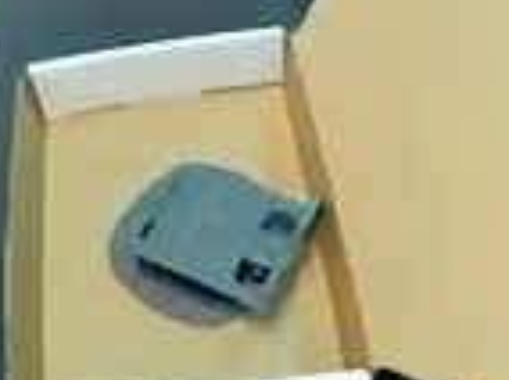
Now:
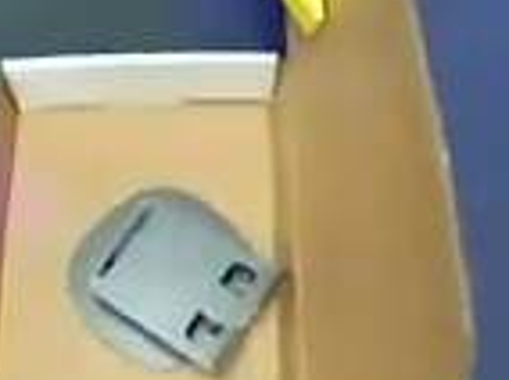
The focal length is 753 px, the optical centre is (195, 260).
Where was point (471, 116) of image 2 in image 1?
hidden
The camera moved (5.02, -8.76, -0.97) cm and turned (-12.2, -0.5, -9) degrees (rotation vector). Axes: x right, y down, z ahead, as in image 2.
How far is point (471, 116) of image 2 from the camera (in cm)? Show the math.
Same point in image 1: hidden, so can't triangulate
Depth ≈ 39.2 cm
